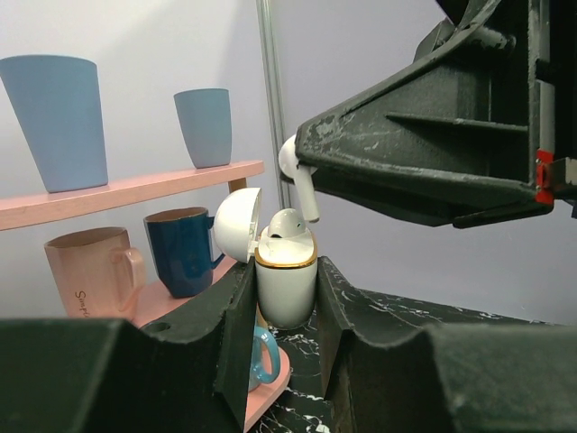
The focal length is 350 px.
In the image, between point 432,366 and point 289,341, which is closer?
point 432,366

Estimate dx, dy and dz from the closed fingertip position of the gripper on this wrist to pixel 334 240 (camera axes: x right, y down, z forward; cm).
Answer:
(12.9, 3.8, 84.0)

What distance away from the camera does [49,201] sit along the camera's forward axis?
271 millimetres

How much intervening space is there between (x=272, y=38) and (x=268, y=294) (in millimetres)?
986

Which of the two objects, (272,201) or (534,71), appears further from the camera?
(272,201)

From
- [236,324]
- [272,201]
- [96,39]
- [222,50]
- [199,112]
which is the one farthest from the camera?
[272,201]

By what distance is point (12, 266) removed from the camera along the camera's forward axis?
0.563 m

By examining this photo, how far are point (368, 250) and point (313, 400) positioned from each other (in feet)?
1.573

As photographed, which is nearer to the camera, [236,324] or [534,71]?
[236,324]

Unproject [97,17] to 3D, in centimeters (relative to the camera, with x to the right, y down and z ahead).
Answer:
(-35.2, -37.0, 63.7)

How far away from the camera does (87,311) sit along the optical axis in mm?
372

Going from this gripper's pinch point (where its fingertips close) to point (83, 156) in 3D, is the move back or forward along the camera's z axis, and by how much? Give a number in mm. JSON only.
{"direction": "forward", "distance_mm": 212}

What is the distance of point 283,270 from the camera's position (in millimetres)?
115

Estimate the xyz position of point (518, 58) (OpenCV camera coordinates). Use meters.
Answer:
(0.082, -0.058, 0.124)

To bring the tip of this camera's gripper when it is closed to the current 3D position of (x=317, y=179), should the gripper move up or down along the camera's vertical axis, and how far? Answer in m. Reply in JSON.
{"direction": "up", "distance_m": 0.035}

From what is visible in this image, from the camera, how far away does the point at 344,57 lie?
2.796ft

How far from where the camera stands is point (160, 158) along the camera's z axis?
752 mm

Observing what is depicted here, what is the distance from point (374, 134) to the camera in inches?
4.69

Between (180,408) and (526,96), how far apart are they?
0.137 metres

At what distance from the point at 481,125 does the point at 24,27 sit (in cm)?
71.2

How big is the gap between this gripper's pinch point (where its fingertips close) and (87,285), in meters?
0.305

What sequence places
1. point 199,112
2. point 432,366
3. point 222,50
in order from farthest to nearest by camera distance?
point 222,50, point 199,112, point 432,366

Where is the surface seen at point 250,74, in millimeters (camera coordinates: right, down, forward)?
(-106, -388, 934)

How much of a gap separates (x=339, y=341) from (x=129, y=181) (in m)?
0.391

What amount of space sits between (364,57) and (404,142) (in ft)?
2.616

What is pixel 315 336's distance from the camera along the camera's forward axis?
0.702 metres

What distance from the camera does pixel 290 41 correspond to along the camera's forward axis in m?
0.932
